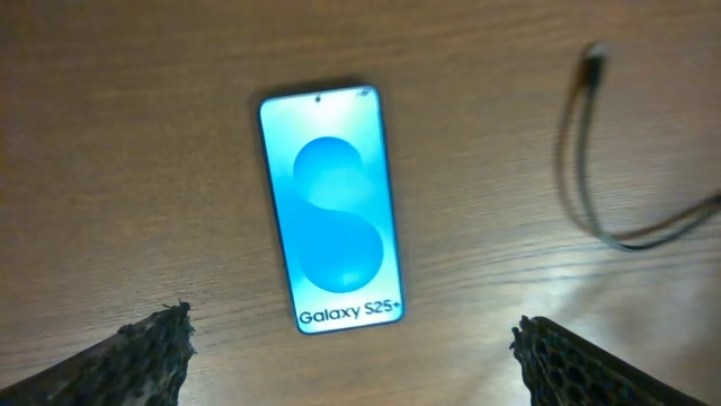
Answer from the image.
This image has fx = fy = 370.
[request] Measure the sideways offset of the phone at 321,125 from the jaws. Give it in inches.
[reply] Just about 1.0 inches left.
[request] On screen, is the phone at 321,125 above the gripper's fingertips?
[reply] Yes.
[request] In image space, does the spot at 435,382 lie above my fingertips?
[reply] No.
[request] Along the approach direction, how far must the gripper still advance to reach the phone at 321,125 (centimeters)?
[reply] That'd be 15.9 centimeters.
